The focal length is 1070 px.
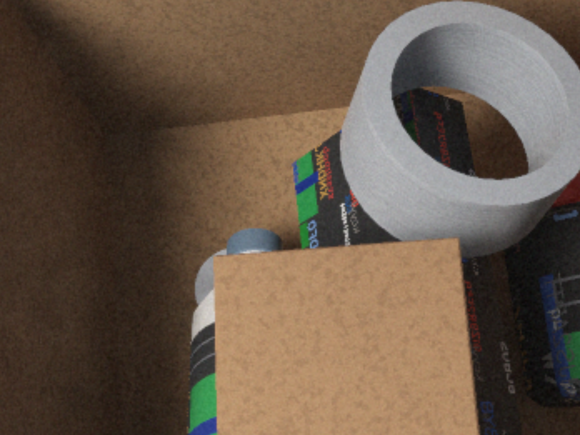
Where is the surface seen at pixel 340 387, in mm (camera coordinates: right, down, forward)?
(19, 62, 387)

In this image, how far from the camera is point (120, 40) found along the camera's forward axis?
1.743 ft

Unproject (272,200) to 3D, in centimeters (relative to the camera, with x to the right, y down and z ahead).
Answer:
(-1.0, -1.0, 62.4)

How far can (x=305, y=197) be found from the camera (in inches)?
21.27

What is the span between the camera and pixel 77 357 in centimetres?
52.1

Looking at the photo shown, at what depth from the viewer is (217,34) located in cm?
53.3

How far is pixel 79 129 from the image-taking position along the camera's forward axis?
580mm

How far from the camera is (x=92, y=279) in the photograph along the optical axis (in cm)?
56.8

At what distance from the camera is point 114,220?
629mm

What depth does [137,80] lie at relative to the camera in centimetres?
57.6

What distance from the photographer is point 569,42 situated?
0.578 m

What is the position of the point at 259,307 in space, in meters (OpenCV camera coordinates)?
(-0.011, 0.034, 0.401)
